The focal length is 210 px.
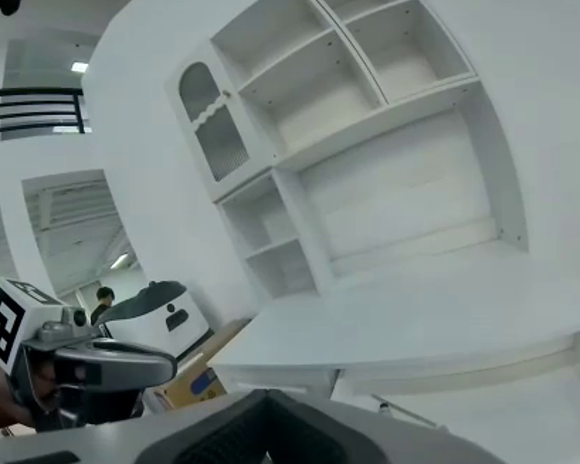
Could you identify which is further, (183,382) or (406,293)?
(183,382)

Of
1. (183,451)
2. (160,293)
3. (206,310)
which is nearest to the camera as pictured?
(183,451)

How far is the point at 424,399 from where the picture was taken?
12.86 inches

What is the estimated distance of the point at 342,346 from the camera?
428 millimetres

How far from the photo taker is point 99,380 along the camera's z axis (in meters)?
0.10

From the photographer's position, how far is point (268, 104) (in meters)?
0.92

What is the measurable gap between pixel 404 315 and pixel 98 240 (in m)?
5.08

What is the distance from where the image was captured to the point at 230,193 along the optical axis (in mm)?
838

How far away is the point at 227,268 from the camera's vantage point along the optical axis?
4.089ft

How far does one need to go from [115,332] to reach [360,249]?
132.9cm

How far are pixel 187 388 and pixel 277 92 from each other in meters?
1.29

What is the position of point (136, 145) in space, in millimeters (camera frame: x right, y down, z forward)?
(-1127, -717, 1404)

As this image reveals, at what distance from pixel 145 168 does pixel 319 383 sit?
5.659ft

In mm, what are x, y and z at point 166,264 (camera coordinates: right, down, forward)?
(-961, 223, 1499)

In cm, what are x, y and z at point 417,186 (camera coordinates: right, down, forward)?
(49.4, -19.1, 80.1)

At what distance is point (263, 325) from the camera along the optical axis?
70.9 cm

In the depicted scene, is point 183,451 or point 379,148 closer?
point 183,451

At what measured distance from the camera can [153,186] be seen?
1395 mm

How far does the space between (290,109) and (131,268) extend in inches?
232.58

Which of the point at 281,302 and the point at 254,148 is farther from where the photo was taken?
the point at 281,302

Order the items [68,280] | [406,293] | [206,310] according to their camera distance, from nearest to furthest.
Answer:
[406,293] < [206,310] < [68,280]

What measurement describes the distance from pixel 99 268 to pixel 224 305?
18.567 feet

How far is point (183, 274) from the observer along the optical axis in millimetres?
1430
